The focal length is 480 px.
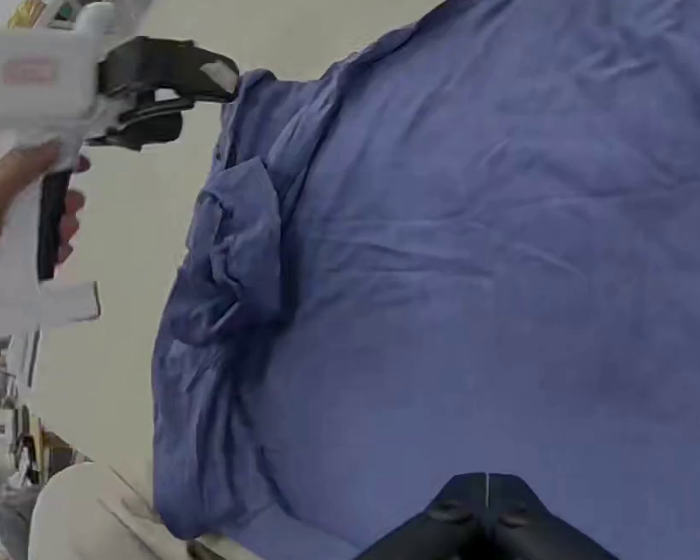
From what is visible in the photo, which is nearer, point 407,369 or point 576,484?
point 576,484

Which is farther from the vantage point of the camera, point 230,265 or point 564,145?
point 230,265

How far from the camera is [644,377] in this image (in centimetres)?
17.0

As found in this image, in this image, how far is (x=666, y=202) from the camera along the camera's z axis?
182mm

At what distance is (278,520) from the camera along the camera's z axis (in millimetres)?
282

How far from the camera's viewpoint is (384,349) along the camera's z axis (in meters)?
0.268

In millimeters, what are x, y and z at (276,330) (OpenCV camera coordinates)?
(-51, 34, 331)

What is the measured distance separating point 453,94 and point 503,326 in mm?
156

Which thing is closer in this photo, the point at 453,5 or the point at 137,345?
the point at 453,5

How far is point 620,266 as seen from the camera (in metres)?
0.190

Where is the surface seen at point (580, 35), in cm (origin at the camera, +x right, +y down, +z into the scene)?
(12.7, -14.7, 23.9)

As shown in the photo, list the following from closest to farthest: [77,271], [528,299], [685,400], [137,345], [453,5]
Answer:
[685,400] < [528,299] < [453,5] < [137,345] < [77,271]

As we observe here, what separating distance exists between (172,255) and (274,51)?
0.232 meters

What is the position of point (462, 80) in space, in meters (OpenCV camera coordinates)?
(0.067, -0.129, 0.288)

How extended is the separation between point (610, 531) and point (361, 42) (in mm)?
384

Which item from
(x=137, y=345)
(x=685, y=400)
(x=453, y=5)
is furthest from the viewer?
(x=137, y=345)

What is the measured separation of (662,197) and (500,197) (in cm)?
8.5

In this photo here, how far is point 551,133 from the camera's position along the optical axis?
23.4cm

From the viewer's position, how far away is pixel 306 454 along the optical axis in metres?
0.286

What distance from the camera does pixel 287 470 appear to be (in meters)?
0.293

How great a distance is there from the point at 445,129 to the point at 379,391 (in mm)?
160

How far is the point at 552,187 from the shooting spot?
22.5cm

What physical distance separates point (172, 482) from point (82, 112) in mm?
248
